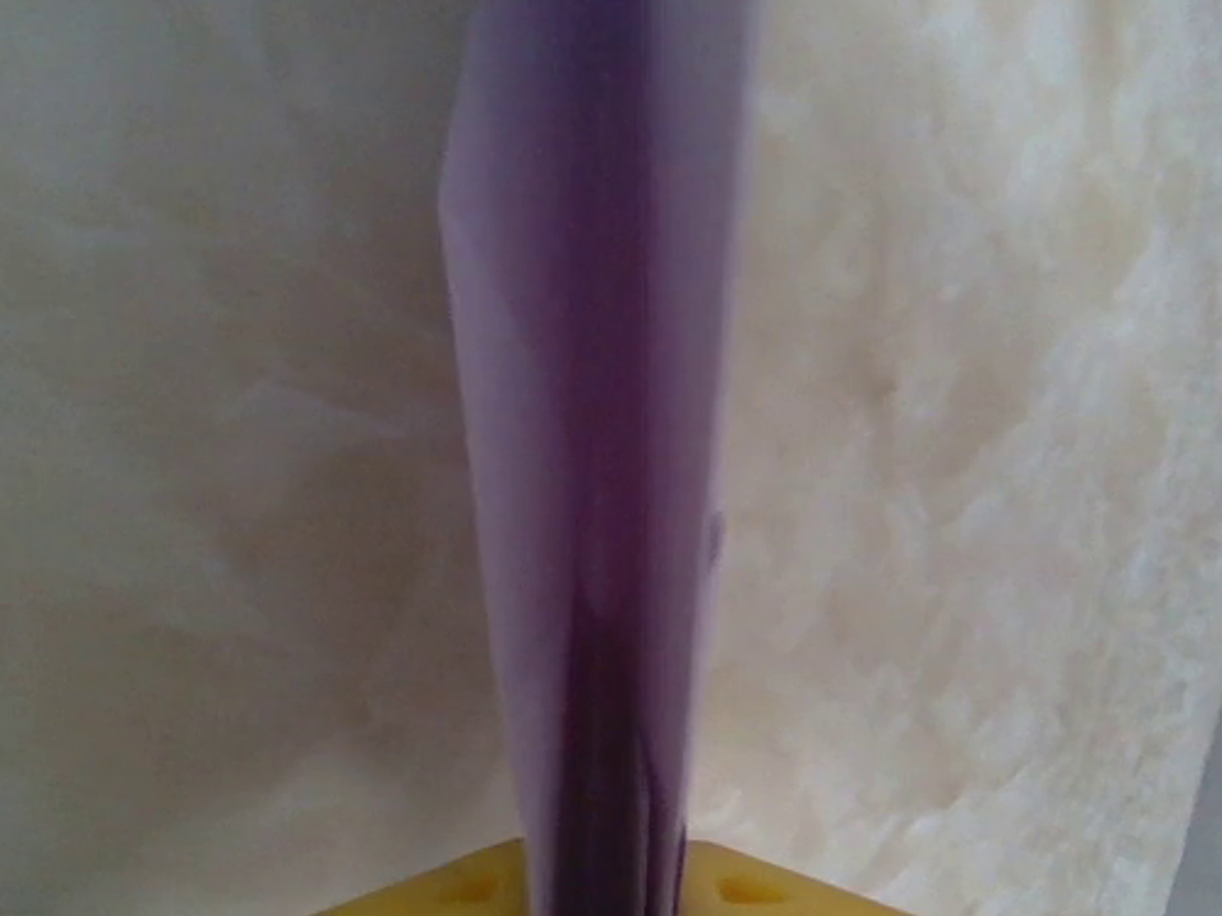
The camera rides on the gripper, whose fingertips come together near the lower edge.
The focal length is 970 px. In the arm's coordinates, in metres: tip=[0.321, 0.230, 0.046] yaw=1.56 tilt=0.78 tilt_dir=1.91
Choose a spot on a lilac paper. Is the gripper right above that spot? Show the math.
Lilac paper: pixel (601, 96)
Going straight down, the gripper lands at: (391, 756)
Offset right in the image: about 0.037 m
Offset up in the image: about 0.084 m
Image right, in the arm's axes = (cos(yaw), sin(yaw)) = (cos(1.56), sin(1.56)) = (0.011, 1.000)
Image up, in the arm's axes = (-sin(yaw), cos(yaw)) = (-1.000, 0.011)
Move = offset right * image right + offset up * image up = 0.037 * (0.011, 1.000) + 0.084 * (-1.000, 0.011) = (-0.084, 0.038) m
New position = tip + move = (0.321, 0.230) + (-0.084, 0.038) = (0.237, 0.268) m
Length of the move = sqrt((-0.084)^2 + 0.038^2) = 0.092 m
Lined up (within 0.02 m)? 0.092 >= 0.02, so no
